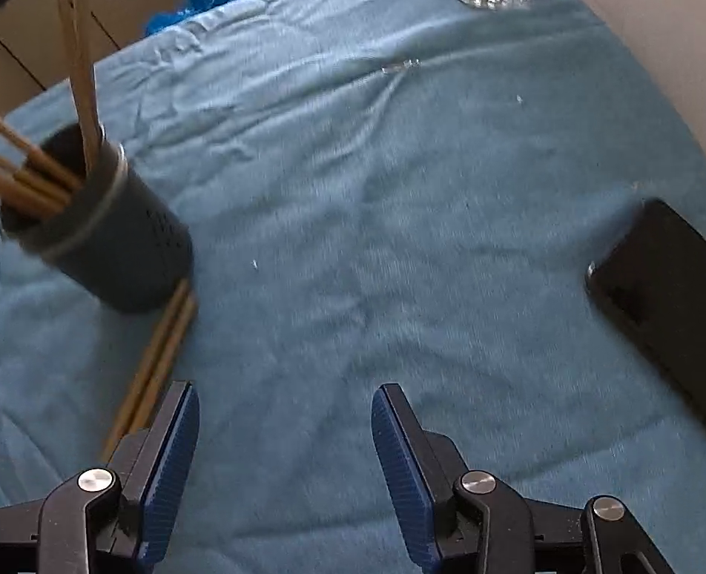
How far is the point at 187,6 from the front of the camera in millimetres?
721

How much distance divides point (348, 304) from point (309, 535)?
0.388ft

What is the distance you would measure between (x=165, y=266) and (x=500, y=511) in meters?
0.23

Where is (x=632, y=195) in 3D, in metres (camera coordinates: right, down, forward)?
(0.166, -0.051, 0.228)

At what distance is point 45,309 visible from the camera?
28.6cm

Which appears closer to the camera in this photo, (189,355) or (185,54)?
(189,355)

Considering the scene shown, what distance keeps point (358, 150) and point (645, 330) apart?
0.656ft

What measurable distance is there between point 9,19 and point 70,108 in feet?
3.90

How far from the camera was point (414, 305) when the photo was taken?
23.1cm

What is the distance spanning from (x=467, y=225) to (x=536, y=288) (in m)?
0.05

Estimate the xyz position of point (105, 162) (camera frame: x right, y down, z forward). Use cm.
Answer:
(-11.9, -6.1, 19.3)

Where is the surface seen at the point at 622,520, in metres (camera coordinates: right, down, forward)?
(0.052, 0.043, 0.066)

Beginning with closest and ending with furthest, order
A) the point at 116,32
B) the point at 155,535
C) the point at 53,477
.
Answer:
the point at 155,535
the point at 53,477
the point at 116,32

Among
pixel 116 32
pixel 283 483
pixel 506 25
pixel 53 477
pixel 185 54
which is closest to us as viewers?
pixel 283 483

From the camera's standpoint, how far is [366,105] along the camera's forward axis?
29.8 cm

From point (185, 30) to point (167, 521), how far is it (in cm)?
49.4

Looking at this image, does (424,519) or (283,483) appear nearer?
(424,519)

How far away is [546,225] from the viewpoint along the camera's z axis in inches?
9.19

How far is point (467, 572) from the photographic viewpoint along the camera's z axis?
0.07 m

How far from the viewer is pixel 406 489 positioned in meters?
0.09

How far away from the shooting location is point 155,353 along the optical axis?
24.3 cm

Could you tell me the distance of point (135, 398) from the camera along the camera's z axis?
23.1 cm

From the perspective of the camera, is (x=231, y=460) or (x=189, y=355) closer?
(x=231, y=460)
